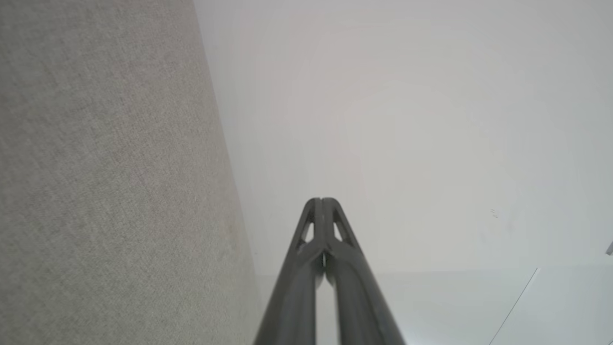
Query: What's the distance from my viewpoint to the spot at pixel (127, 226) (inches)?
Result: Its depth is about 7.7 in.
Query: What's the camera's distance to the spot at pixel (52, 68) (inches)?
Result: It's roughly 5.8 in from the lens.
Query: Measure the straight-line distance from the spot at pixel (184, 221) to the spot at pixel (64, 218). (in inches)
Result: Roughly 4.4 in.
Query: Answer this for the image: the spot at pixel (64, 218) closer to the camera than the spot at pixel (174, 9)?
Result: Yes.
